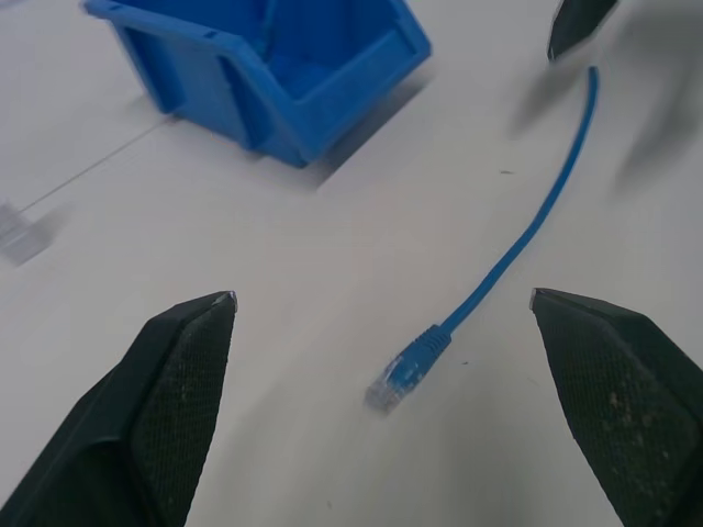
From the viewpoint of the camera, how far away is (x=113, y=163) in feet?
0.96

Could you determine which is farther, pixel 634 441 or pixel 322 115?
pixel 322 115

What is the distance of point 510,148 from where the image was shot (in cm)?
24.3

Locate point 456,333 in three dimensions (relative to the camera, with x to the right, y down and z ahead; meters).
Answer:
(0.042, 0.027, 0.174)

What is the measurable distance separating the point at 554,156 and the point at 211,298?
208mm

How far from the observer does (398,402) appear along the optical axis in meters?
0.16

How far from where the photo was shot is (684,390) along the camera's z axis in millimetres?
61

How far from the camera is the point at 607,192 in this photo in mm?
212

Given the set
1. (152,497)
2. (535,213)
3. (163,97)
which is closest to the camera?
(152,497)

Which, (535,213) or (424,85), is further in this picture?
(424,85)

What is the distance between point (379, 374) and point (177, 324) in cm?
10.7

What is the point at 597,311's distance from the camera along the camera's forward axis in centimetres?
7.9

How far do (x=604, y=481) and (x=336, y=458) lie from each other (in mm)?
96

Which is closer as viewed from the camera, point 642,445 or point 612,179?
point 642,445

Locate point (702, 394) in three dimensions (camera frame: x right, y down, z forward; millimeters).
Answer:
(49, 18, 60)

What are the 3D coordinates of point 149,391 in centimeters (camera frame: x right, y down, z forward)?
(-2.9, 1.8, 6.2)

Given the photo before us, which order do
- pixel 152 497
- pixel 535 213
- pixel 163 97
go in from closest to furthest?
pixel 152 497, pixel 535 213, pixel 163 97

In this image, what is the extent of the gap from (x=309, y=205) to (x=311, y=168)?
32mm

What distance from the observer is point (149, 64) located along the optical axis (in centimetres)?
27.4

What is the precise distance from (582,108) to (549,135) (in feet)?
0.11

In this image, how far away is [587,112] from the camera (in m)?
0.25

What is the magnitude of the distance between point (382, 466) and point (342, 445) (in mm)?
16

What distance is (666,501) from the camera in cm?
6.0
